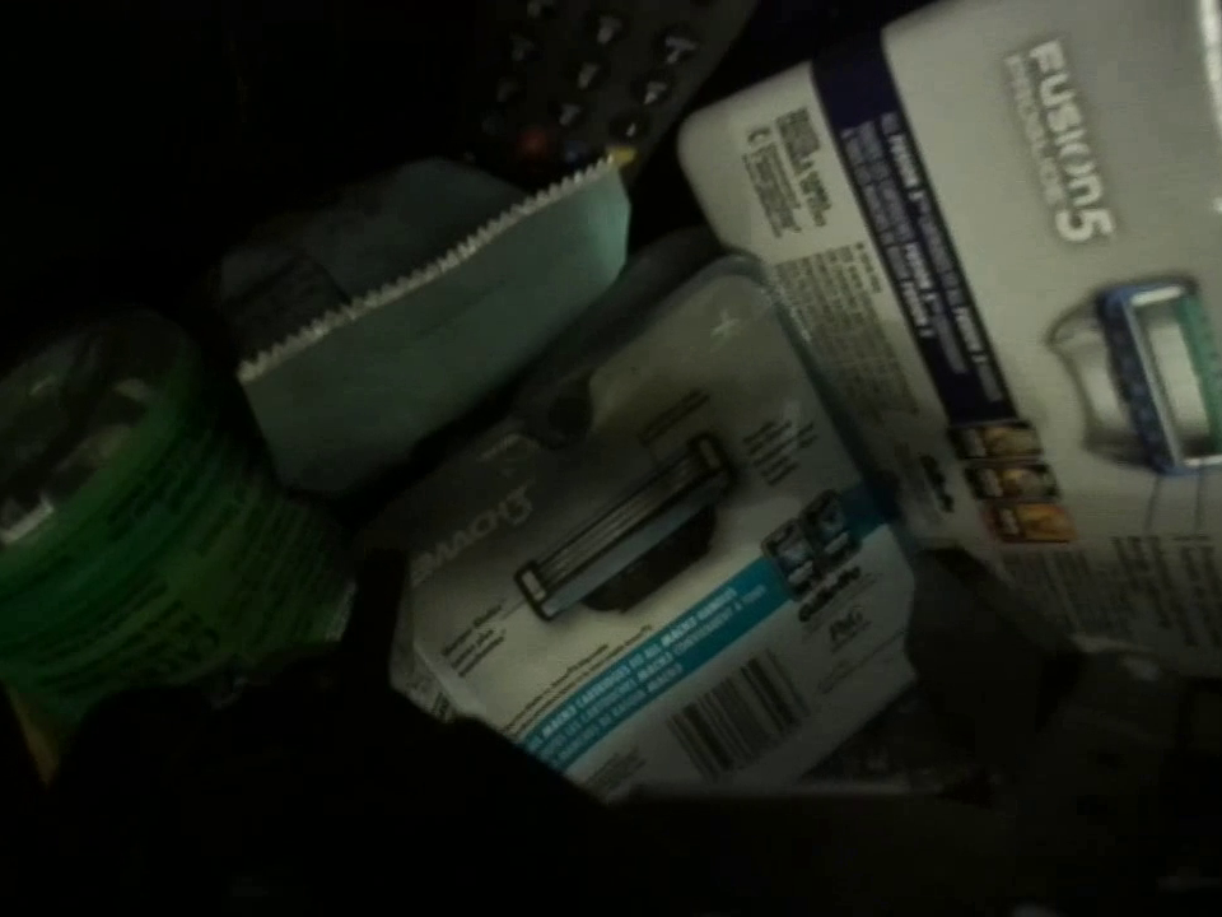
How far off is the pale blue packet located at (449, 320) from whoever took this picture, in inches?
6.7 in.

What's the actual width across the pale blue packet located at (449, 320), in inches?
2.0 in.

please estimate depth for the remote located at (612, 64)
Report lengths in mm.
170 mm.

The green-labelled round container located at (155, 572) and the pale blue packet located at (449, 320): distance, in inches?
2.6 in.

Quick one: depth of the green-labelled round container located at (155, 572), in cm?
15.2 cm.

